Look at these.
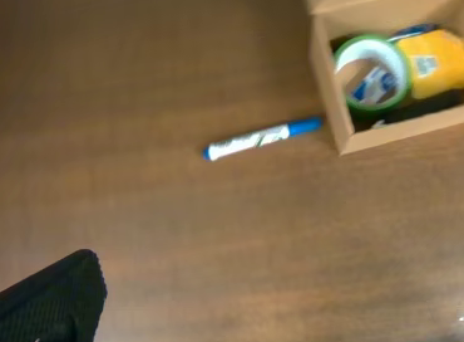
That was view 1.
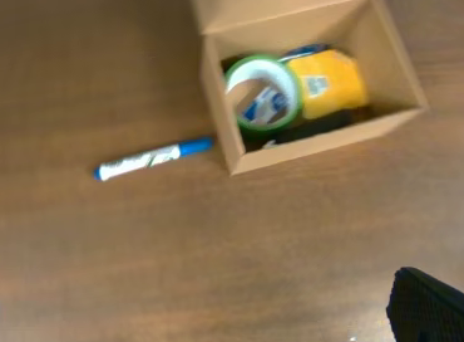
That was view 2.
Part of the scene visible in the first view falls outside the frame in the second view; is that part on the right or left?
left
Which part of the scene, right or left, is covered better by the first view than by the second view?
left
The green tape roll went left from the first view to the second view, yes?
yes
